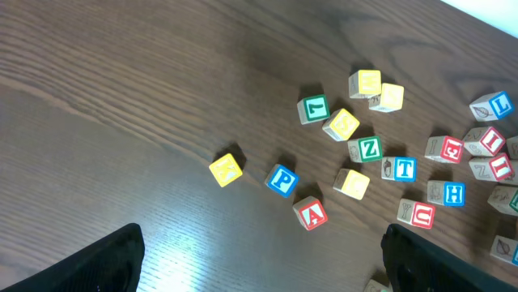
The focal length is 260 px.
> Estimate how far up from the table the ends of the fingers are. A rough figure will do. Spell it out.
Two hundred fifty-three millimetres.
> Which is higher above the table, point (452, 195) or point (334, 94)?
Point (452, 195).
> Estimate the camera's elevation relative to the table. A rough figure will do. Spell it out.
Three hundred forty-nine millimetres.
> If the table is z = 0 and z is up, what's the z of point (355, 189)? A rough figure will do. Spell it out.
Thirty-one millimetres.
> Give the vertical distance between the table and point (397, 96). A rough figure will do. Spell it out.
Thirty-one millimetres.
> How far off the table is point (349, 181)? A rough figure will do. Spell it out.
Thirty-one millimetres.
